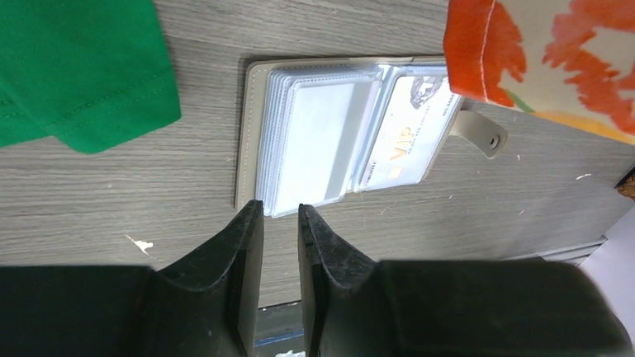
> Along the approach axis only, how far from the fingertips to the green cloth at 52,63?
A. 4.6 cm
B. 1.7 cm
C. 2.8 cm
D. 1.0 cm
C.
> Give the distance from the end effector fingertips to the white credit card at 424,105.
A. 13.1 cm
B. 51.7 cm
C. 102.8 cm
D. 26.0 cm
A.
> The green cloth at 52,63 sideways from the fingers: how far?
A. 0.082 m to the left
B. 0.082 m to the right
A.
